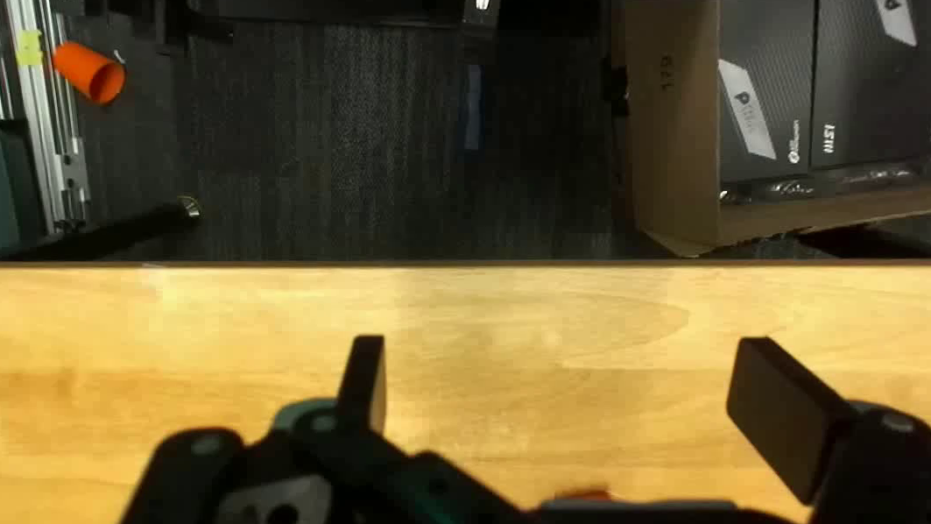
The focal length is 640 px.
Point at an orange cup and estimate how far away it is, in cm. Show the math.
Pixel: (80, 67)
Edge pixels: (78, 91), (96, 52)
Apparent size = sqrt((96 - 78)**2 + (91 - 52)**2) = 43 px
Real size ~ 7.0 cm
Depth = focal length * real size / apparent size = 640 * 7.0 / 43 = 104.2 cm
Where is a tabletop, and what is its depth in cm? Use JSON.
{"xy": [497, 320], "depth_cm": 42.8}
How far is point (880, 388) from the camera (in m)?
0.43
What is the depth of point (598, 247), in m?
1.13
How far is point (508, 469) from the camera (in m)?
0.46
